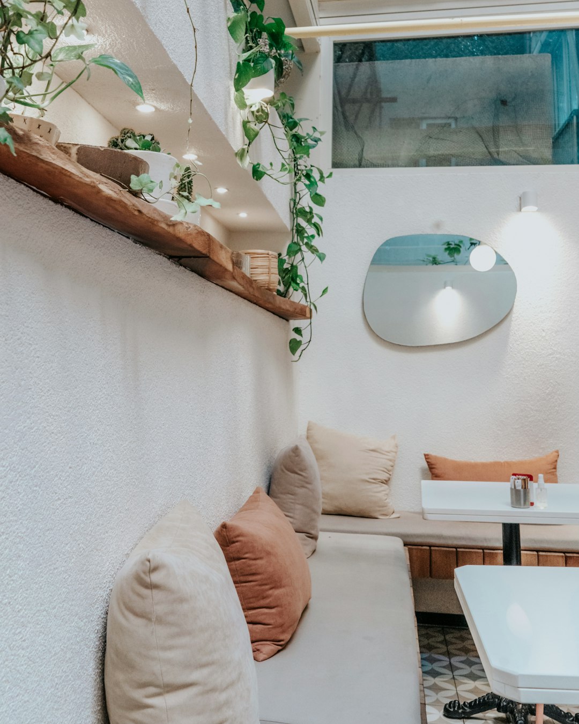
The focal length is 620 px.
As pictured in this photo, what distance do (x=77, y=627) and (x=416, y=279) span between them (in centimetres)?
299

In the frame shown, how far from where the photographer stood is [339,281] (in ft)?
12.5

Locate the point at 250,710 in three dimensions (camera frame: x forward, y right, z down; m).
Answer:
(1.26, -0.08, 0.71)

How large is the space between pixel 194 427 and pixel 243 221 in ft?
4.88

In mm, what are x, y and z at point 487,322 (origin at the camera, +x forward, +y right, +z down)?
(3641, 1168, -232)

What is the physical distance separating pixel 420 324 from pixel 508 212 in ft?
2.73

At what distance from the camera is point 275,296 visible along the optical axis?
101 inches

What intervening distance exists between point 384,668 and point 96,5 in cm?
174

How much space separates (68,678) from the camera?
43.3 inches

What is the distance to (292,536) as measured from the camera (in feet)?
7.19

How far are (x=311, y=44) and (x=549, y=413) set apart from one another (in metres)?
2.57

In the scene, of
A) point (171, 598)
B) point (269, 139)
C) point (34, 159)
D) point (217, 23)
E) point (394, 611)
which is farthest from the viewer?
point (269, 139)

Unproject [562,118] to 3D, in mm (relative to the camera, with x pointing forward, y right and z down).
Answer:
(3684, 1627, -1454)

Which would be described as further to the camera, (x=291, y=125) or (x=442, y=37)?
(x=442, y=37)

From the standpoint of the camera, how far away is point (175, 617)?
3.78 ft

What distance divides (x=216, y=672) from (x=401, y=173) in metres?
3.24

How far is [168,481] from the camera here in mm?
1631

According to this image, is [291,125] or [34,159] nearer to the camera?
[34,159]

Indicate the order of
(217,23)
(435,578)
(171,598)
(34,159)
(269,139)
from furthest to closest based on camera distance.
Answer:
(435,578) > (269,139) > (217,23) > (171,598) > (34,159)

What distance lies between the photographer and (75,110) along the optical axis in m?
1.49

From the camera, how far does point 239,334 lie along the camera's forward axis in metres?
2.47

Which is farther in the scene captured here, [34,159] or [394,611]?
[394,611]

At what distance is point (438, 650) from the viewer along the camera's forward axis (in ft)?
9.93
